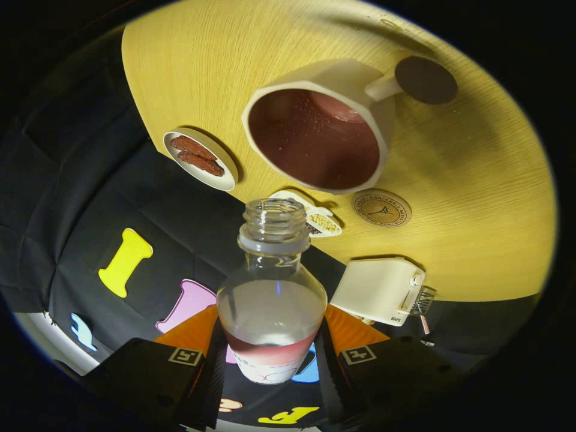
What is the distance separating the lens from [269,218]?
0.271 ft

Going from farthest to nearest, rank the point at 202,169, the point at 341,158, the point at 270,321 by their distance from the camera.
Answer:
the point at 202,169 → the point at 341,158 → the point at 270,321

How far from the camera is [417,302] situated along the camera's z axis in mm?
436

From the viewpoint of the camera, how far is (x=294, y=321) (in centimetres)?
8.2

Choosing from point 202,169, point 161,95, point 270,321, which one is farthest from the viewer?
point 202,169

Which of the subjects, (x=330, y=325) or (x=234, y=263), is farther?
(x=234, y=263)

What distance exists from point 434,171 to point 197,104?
0.338 metres

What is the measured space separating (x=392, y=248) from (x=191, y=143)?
1.625ft

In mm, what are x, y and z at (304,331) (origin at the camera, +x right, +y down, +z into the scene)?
(10, 67, 83)

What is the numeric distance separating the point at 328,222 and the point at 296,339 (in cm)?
31.6

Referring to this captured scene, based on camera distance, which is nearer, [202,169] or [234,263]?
[202,169]

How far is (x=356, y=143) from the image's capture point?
15.0cm

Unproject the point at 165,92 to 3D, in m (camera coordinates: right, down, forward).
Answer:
(-0.199, -0.245, 0.216)

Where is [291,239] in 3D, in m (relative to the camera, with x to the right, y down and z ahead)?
(0.002, 0.012, 0.085)

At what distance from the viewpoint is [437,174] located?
0.167 metres

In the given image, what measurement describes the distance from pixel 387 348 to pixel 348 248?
1.583 feet

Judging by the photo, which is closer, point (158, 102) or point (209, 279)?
point (158, 102)

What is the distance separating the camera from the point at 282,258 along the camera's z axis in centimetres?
8.7

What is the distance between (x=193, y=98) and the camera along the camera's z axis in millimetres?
221

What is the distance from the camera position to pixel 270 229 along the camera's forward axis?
3.28 inches

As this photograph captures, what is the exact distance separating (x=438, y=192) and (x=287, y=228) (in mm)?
216

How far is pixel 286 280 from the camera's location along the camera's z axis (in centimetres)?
9.0

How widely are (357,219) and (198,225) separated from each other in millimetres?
525
